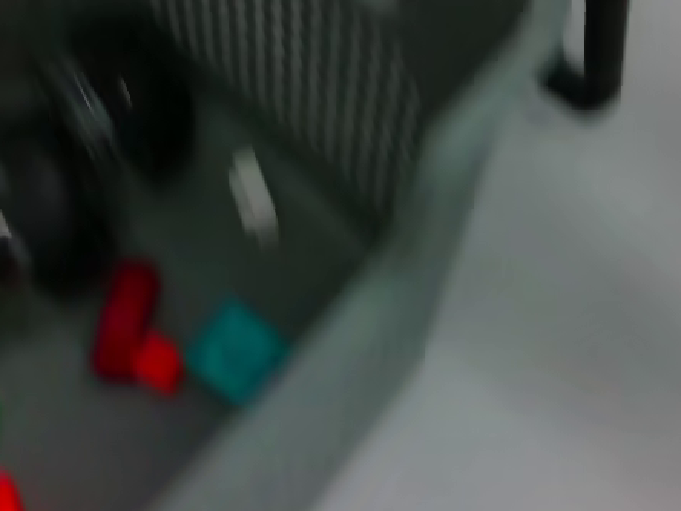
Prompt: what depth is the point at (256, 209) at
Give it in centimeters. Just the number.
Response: 40.4

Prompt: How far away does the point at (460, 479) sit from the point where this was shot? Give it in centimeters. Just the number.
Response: 36.7

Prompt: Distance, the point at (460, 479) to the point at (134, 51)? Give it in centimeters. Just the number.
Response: 21.2

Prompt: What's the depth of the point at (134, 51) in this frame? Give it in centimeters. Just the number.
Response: 37.0

